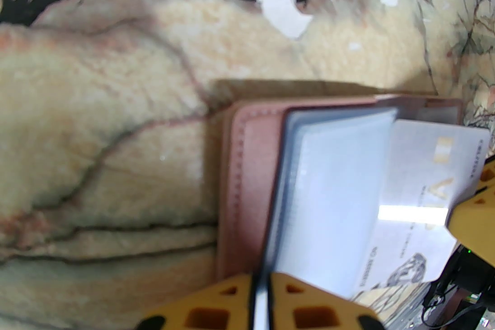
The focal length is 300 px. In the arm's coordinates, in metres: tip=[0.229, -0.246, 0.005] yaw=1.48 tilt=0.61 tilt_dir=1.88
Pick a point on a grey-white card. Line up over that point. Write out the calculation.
Grey-white card: pixel (428, 183)
Where the gripper would land: (244, 271)
Gap right in the image ~ 0.073 m
Gap up in the image ~ 0.022 m
Image right, in the arm's axes = (cos(yaw), sin(yaw)) = (cos(1.48), sin(1.48)) = (0.091, 0.996)
Image up, in the arm's axes = (-sin(yaw), cos(yaw)) = (-0.996, 0.091)
Move = gap right * image right + gap up * image up = 0.073 * (0.091, 0.996) + 0.022 * (-0.996, 0.091) = (-0.015, 0.075) m
Target = tip + move = (0.229, -0.246) + (-0.015, 0.075) = (0.214, -0.171) m
Distance to move = sqrt((-0.015)**2 + 0.075**2) = 0.076 m
Lined up before the move (within 0.02 m)? 0.076 >= 0.02, so no
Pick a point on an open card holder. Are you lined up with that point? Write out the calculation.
Open card holder: pixel (245, 183)
Where the gripper would land: (244, 271)
Gap right in the image ~ -0.004 m
Gap up in the image ~ 0.036 m
Image right, in the arm's axes = (cos(yaw), sin(yaw)) = (cos(1.48), sin(1.48)) = (0.091, 0.996)
Image up, in the arm's axes = (-sin(yaw), cos(yaw)) = (-0.996, 0.091)
Move = gap right * image right + gap up * image up = -0.004 * (0.091, 0.996) + 0.036 * (-0.996, 0.091) = (-0.036, -0.001) m
Target = tip + move = (0.229, -0.246) + (-0.036, -0.001) = (0.193, -0.247) m
Distance to move = sqrt((-0.036)**2 + (-0.001)**2) = 0.036 m
Lined up (within 0.02 m)? 0.036 >= 0.02, so no
